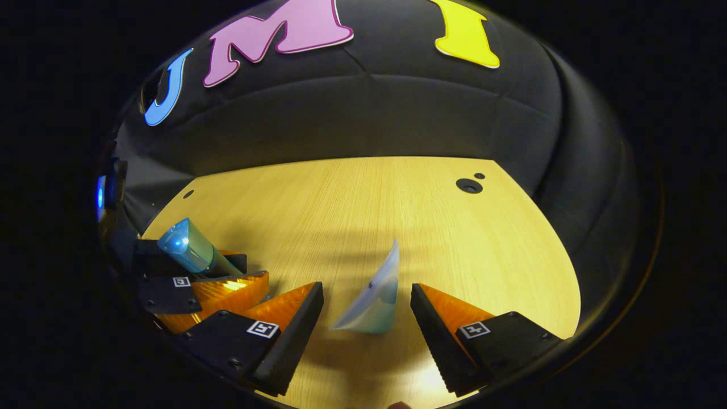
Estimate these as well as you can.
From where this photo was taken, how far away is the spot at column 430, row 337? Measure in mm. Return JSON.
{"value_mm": 82}
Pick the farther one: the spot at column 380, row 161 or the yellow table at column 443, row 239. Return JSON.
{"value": "spot at column 380, row 161"}
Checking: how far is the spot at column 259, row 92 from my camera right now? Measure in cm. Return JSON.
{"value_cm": 27.4}
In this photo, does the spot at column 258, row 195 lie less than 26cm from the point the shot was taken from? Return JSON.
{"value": false}
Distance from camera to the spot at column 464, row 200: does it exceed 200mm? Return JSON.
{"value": true}
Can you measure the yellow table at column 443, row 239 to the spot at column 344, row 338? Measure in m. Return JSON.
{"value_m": 0.189}
